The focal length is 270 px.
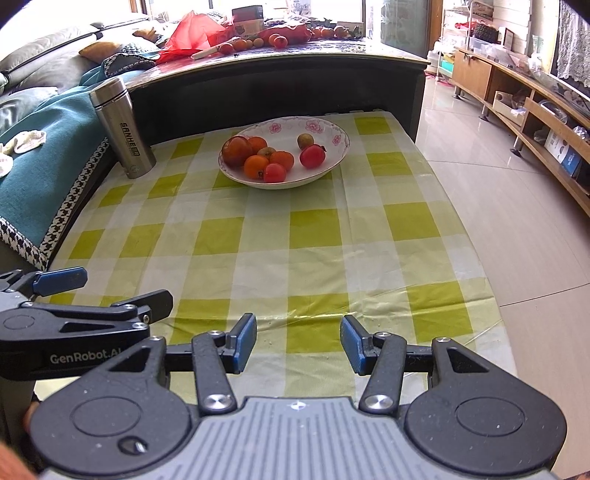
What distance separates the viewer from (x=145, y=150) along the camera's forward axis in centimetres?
39.7

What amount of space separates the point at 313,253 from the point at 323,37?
2.292 feet

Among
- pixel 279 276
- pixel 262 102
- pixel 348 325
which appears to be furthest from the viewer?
pixel 262 102

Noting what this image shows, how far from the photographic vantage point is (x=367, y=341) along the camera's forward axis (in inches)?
3.92

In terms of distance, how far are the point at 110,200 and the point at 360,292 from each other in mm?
416

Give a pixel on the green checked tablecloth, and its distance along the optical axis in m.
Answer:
(313,229), 0.295 m

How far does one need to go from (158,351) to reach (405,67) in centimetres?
51.5

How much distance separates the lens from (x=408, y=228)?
0.914 feet

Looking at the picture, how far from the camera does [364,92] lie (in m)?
0.418

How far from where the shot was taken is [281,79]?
1.303 ft

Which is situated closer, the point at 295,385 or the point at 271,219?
the point at 295,385

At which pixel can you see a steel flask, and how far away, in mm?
(124, 127), 339 mm

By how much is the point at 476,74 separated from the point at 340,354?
5.778 ft

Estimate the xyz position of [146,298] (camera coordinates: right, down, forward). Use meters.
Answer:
(-0.091, 0.025, 0.148)

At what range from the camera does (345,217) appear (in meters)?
0.300

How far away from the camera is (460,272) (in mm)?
235

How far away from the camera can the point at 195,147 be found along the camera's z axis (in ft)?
1.449

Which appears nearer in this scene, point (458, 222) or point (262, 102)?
point (458, 222)

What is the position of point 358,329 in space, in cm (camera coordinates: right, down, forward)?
(2.6, 3.1, 11.2)
